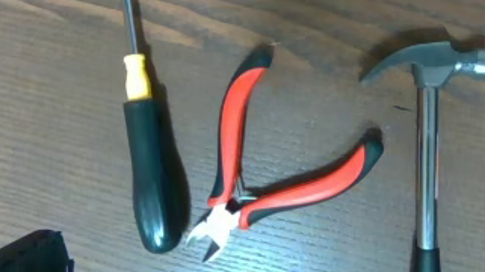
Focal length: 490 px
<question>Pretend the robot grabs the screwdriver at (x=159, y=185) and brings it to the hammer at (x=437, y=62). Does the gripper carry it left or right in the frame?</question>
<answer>right</answer>
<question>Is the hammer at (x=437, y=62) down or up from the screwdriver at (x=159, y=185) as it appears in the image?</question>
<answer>up</answer>
